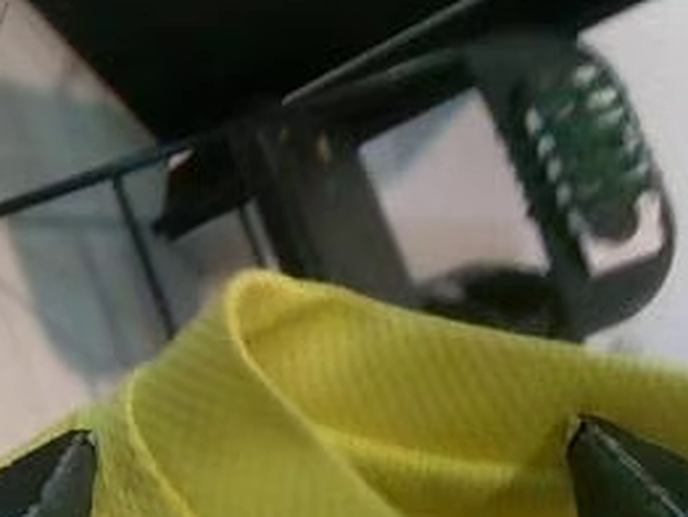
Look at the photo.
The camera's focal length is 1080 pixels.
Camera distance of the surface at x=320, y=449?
Looks like 4.4 inches.

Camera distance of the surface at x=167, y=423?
Looks like 4.4 inches.

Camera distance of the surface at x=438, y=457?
Looks like 4.6 inches.

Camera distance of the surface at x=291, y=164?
Looks like 43.7 inches.

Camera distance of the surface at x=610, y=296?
Looks like 48.6 inches.

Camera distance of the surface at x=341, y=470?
Looks like 4.3 inches.

